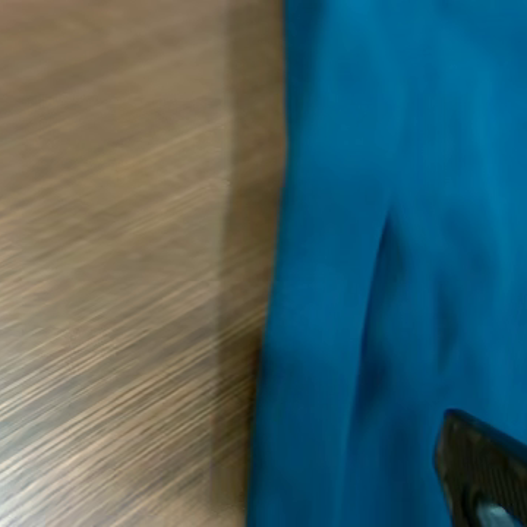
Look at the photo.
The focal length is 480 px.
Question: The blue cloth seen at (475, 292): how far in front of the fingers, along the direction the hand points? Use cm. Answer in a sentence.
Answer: The remaining forward travel before the fingers are even with the blue cloth seen at (475, 292) is 13 centimetres.

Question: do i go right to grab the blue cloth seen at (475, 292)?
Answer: Yes.

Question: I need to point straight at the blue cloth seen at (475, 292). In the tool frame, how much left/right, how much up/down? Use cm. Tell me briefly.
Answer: Go 13 centimetres to the right and 4 centimetres down.

